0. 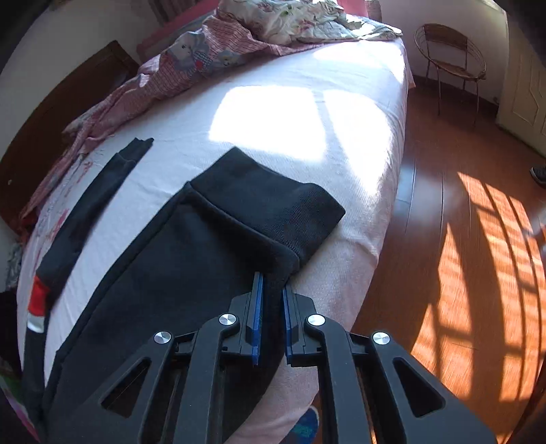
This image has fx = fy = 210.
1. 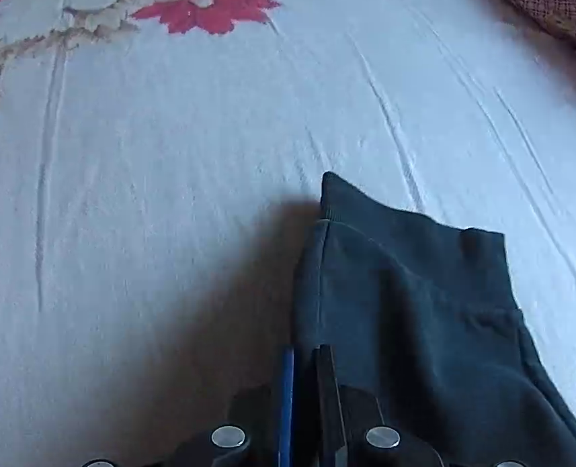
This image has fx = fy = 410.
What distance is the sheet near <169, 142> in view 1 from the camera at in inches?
It's about 9 inches away.
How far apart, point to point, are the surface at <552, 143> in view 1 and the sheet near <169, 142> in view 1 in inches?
Around 12 inches, point to point.
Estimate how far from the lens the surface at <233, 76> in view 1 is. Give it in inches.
About 10 inches from the camera.
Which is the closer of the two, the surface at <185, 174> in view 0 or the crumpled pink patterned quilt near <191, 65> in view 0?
That's the surface at <185, 174> in view 0.
